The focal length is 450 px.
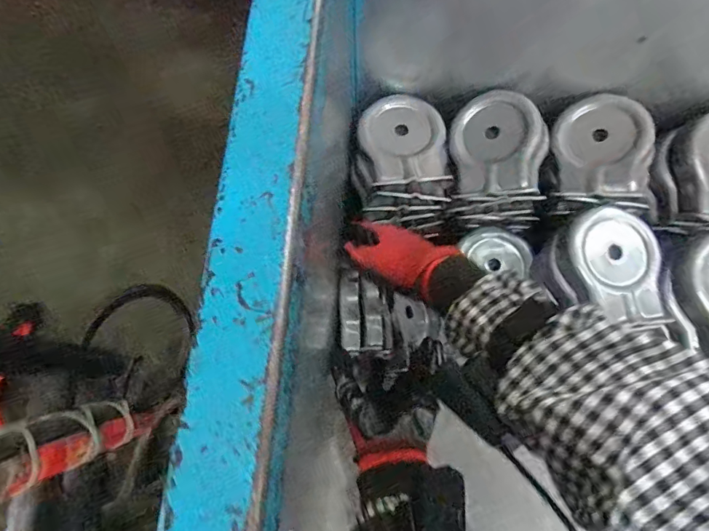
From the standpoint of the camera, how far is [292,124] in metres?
0.216

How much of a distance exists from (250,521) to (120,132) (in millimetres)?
2218

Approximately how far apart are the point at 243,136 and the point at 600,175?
40.5cm

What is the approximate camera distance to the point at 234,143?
213 mm

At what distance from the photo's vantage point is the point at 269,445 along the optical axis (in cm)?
17.9

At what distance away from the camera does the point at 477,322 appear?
0.315 metres

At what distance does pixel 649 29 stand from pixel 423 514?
551 mm

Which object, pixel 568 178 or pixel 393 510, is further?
pixel 568 178

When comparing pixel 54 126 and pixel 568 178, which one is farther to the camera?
pixel 54 126

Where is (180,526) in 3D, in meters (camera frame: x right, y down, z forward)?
(-0.065, 0.098, 0.167)

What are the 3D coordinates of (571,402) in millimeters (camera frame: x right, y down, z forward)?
(114, 72, 234)

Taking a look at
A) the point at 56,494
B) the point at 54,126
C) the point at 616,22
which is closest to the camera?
the point at 56,494

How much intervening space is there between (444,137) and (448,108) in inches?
1.26

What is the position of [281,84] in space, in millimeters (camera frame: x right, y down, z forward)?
(-37, -90, 222)

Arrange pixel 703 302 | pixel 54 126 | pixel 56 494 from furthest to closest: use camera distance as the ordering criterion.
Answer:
pixel 54 126
pixel 703 302
pixel 56 494

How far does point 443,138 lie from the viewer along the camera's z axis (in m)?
0.513

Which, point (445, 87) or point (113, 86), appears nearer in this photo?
point (445, 87)

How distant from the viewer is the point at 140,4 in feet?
5.866

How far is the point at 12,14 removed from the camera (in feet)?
6.008

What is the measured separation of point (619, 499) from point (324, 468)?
396 mm

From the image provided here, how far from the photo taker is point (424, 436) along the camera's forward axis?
41.4 cm

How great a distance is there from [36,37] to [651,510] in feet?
8.038

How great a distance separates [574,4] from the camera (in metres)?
0.506
